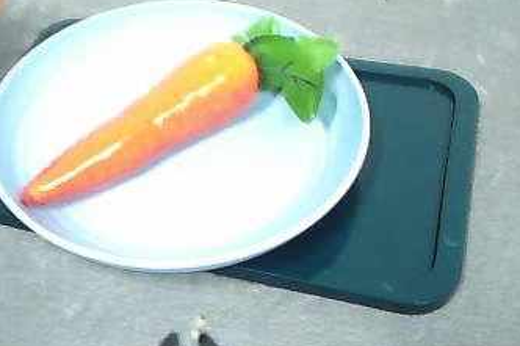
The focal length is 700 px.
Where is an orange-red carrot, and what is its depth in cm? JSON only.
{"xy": [213, 85], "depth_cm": 35.9}
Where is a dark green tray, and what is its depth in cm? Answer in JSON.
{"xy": [387, 249], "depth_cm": 33.5}
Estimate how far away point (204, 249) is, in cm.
33.5
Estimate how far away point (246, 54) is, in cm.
36.6
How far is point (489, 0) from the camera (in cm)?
45.5
